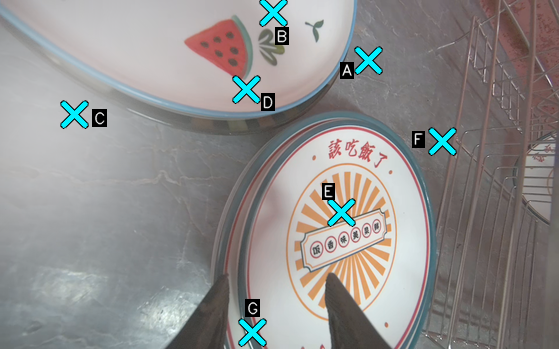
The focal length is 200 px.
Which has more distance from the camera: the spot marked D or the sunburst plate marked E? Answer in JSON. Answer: {"answer": "sunburst plate marked E"}
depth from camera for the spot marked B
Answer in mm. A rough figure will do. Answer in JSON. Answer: {"answer_mm": 127}
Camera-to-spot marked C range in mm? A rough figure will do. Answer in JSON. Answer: {"answer_mm": 107}
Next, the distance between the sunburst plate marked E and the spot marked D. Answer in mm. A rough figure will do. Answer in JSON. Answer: {"answer_mm": 106}
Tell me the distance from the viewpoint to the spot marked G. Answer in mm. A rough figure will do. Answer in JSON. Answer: {"answer_mm": 106}
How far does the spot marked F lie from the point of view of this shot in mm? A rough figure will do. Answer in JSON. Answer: {"answer_mm": 263}
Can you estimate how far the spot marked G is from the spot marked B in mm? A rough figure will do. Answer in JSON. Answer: {"answer_mm": 179}
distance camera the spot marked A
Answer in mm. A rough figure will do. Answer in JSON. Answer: {"answer_mm": 208}
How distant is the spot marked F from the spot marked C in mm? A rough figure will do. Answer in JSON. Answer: {"answer_mm": 368}
